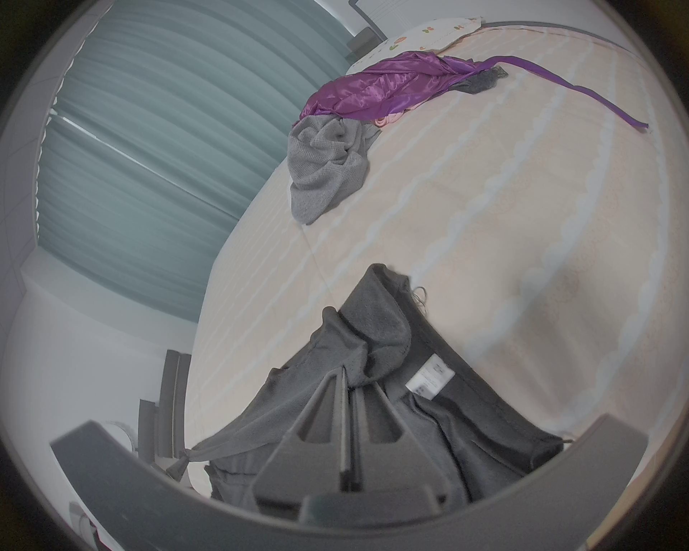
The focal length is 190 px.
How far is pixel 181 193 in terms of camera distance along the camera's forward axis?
3.546ft

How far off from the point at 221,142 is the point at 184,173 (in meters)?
0.368

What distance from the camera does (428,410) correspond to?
0.096 metres

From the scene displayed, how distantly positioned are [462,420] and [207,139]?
1683mm

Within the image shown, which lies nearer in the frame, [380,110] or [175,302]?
[380,110]

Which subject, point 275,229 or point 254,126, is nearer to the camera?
point 275,229

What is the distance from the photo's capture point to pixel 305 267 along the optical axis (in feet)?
0.914

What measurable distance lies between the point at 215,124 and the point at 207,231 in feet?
2.840

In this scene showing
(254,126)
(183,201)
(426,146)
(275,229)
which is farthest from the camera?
(183,201)

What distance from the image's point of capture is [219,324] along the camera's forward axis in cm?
50.8

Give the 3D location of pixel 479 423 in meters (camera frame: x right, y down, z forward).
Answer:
(0.083, 0.090, 0.078)

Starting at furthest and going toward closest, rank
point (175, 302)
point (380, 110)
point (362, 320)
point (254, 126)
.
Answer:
1. point (175, 302)
2. point (254, 126)
3. point (380, 110)
4. point (362, 320)

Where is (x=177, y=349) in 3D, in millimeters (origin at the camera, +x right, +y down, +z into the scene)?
(-2000, 889, 1679)

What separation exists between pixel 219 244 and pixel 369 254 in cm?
173.9

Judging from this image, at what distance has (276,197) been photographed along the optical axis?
59.2 centimetres

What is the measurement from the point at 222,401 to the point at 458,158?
58.2 cm

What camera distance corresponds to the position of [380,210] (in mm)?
216

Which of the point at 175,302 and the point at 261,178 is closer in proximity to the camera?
the point at 261,178

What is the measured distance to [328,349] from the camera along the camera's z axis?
0.177 metres

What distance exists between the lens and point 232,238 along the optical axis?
97.7cm

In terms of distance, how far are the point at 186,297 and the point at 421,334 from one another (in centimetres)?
245.3

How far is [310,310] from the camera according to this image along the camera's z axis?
0.754 ft

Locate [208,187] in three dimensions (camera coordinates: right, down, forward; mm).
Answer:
(-1032, -673, 1146)
